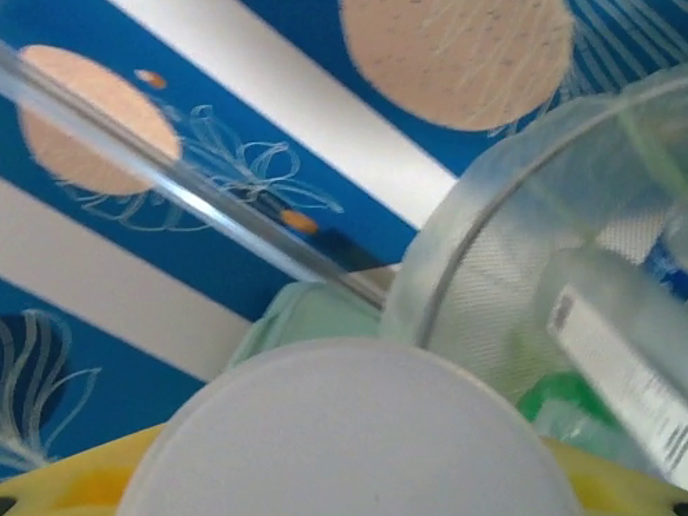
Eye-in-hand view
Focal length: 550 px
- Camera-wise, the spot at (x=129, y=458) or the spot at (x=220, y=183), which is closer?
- The spot at (x=129, y=458)
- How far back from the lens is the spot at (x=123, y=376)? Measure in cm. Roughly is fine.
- Approx. 74 cm
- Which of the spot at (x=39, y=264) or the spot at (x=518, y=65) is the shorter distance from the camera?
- The spot at (x=518, y=65)
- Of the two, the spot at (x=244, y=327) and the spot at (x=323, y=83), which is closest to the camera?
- The spot at (x=323, y=83)
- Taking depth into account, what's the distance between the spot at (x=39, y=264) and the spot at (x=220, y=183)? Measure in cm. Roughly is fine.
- Approx. 26 cm
